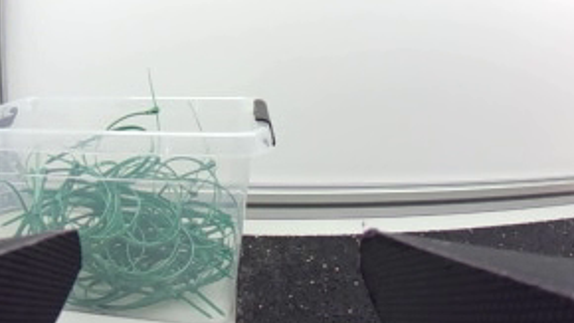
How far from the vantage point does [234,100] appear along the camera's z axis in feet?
1.528

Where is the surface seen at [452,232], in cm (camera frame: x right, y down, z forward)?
(21.2, 9.3, 54.3)

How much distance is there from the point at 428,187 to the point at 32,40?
0.622 m

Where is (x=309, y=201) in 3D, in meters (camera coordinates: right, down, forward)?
(0.032, 0.055, 0.617)

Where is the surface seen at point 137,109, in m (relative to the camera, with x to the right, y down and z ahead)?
(-0.159, -0.054, 0.457)

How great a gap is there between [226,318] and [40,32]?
1.553 feet

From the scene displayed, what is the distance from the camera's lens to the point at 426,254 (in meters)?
0.083

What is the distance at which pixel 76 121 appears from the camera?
45.2 cm

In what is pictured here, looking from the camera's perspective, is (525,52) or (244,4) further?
(525,52)

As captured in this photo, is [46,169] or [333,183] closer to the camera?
[46,169]

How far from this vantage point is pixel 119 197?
1.037 feet

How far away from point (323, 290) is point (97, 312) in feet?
0.686

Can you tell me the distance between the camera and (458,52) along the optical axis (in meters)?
0.625

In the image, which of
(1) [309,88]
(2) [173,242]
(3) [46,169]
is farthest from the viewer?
(1) [309,88]

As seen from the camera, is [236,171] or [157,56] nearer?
[236,171]

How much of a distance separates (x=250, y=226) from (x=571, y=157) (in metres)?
0.584

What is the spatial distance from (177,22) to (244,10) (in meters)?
0.093

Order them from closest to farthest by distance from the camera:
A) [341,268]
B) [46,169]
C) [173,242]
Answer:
1. [46,169]
2. [173,242]
3. [341,268]

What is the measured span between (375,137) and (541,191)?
30.7cm

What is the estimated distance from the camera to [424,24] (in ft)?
1.996

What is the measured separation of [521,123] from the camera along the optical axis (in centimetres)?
66.9

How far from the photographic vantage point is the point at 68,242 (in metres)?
0.094

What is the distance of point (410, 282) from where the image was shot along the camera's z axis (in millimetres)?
89
